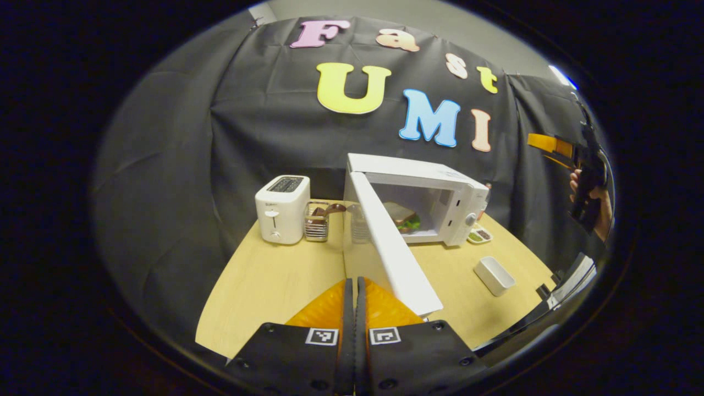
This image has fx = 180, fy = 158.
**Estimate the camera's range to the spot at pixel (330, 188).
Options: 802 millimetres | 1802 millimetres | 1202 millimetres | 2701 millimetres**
802 millimetres

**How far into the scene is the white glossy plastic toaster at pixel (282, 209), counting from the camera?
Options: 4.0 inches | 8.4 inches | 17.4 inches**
17.4 inches

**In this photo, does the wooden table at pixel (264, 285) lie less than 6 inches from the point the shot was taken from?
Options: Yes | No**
No

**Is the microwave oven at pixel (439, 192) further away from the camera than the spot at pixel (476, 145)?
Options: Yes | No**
No

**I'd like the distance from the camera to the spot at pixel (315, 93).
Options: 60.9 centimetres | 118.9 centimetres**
60.9 centimetres

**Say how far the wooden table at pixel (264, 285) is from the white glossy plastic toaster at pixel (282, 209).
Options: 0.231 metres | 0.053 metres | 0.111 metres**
0.231 metres

